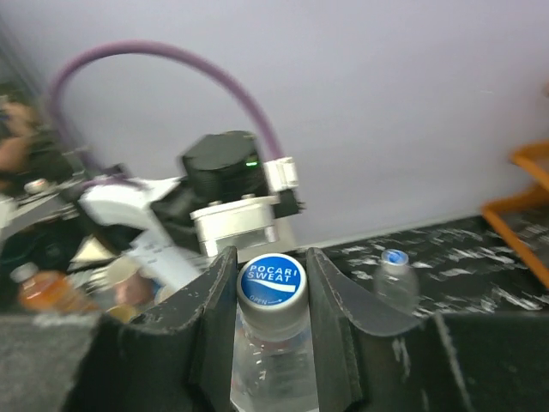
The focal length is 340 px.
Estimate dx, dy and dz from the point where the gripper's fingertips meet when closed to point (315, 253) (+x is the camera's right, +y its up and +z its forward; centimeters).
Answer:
(1.6, 0.2, -1.6)

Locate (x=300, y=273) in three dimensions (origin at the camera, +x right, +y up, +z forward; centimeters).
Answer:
(0.9, -2.4, 13.0)

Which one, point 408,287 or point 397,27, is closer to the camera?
point 408,287

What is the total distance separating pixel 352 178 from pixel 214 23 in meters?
0.429

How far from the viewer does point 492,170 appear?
0.792 metres

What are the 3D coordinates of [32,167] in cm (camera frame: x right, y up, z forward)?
(-87.1, 14.8, 117.8)

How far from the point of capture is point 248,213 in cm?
18.1

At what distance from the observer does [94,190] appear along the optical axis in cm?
45.2

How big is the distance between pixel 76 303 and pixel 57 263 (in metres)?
1.421

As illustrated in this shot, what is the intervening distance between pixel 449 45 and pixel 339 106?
222mm

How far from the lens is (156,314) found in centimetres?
7.6

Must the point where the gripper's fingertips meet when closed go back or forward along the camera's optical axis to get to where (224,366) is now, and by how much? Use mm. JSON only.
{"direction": "back", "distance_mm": 44}

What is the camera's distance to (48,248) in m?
1.962

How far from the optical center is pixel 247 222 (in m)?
0.180

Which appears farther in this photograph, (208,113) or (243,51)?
(208,113)

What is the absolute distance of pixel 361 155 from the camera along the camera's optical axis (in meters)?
0.748

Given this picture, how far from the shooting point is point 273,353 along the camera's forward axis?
0.477ft

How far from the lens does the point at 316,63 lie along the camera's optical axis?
0.621 metres

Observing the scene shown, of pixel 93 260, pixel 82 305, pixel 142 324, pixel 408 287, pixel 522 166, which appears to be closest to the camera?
pixel 142 324

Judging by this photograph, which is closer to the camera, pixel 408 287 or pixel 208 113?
pixel 408 287

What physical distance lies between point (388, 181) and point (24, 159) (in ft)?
3.956

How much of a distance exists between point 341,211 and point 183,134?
41.8 cm

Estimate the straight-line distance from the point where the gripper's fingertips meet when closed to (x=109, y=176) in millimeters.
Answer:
397

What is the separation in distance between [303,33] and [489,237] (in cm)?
58.4

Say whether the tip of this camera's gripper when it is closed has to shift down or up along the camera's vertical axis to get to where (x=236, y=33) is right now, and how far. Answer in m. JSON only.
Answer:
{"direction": "up", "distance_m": 0.326}

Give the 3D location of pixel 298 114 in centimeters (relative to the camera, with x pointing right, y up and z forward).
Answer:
(4.3, 19.2, 68.0)

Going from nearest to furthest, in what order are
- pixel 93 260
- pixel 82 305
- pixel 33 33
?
pixel 33 33 → pixel 82 305 → pixel 93 260
